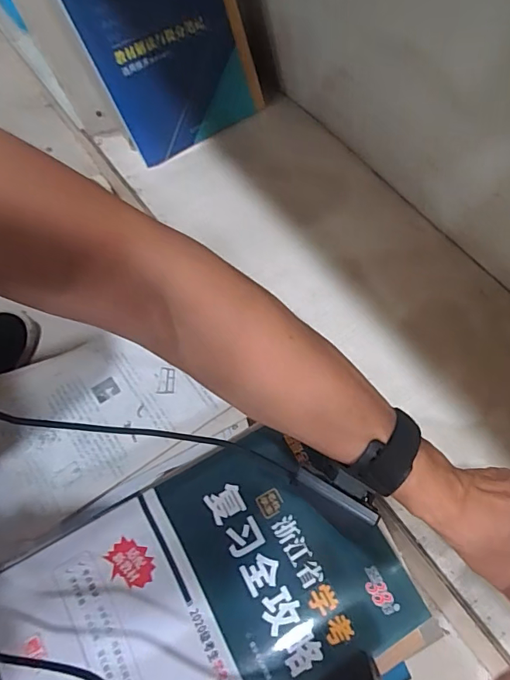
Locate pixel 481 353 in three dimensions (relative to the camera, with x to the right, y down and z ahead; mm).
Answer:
(279, 18, 512)

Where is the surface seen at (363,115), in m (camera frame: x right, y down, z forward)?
(0.168, -0.318, 0.677)

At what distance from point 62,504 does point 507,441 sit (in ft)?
1.692

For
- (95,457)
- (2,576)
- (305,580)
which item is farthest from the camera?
(95,457)

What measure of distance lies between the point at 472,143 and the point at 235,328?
1.314 ft

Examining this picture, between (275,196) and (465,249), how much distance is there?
29.1 centimetres

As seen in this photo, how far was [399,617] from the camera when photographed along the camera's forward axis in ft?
1.076

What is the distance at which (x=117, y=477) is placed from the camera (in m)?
0.586

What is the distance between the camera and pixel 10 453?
0.628 meters

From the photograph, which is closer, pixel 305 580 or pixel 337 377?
pixel 337 377

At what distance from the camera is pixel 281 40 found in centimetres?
75.6

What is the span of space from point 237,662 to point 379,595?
11.8 centimetres

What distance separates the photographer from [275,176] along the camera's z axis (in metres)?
0.726

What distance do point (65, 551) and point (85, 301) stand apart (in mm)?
238

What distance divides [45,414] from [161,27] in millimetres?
528

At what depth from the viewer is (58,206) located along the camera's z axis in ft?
0.811

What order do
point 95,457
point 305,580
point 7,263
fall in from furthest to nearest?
point 95,457, point 305,580, point 7,263

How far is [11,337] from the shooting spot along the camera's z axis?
784 mm

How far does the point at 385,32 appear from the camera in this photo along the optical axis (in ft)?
1.770

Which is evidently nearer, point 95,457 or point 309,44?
point 95,457

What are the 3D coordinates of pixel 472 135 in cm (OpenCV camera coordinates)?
(24.7, -22.5, 49.3)

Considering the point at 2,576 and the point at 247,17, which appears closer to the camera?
the point at 2,576

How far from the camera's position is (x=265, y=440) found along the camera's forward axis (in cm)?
41.2
